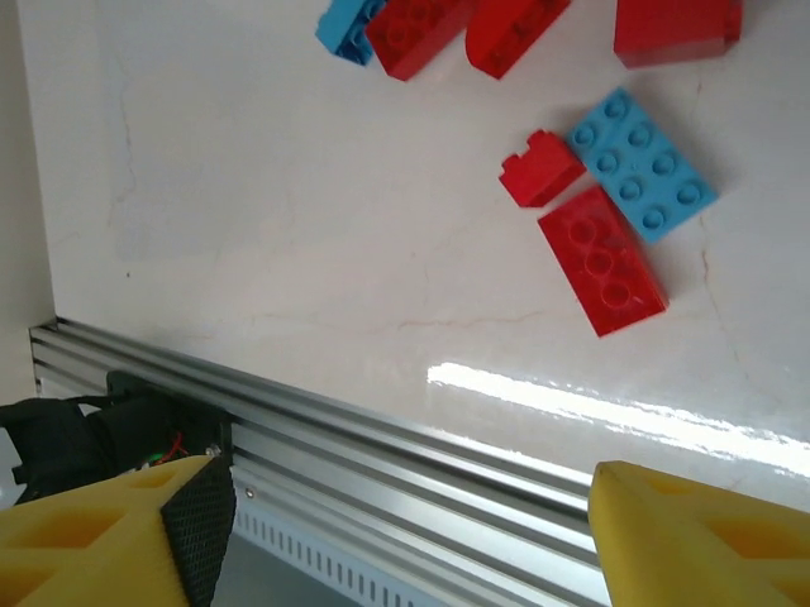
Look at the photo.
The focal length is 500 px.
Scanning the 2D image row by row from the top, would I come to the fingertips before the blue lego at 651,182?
no
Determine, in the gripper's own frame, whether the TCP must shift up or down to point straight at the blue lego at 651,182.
up
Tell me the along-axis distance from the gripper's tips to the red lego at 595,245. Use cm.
~14.7 cm
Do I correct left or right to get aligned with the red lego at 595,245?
right
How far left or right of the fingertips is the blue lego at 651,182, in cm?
right by 10.4 cm
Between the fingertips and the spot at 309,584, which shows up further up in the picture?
the fingertips
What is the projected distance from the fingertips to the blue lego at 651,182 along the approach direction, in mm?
~145 mm
